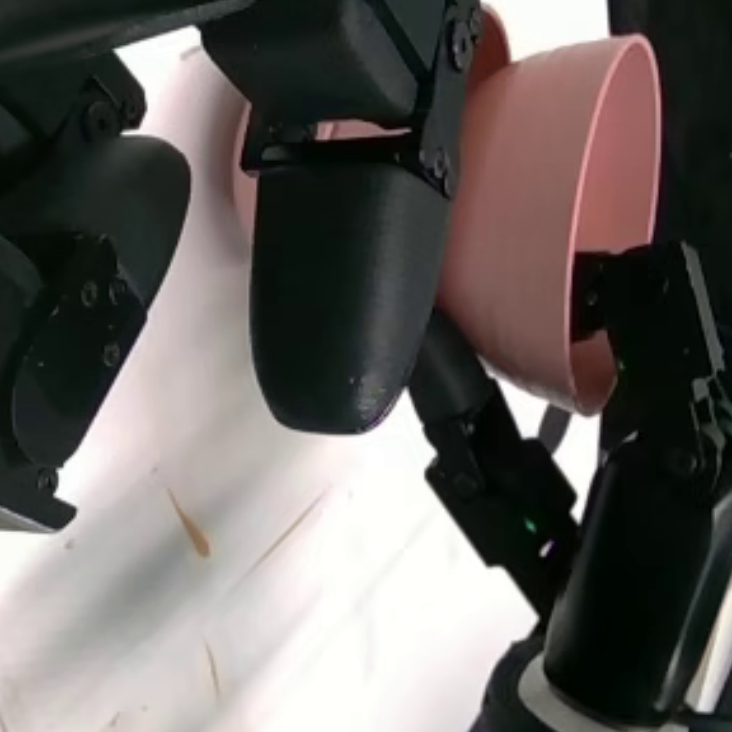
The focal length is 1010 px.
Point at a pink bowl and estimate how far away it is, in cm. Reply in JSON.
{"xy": [565, 212], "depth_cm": 26.6}
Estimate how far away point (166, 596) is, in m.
0.39
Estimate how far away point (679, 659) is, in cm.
25.7
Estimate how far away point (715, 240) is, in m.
1.04
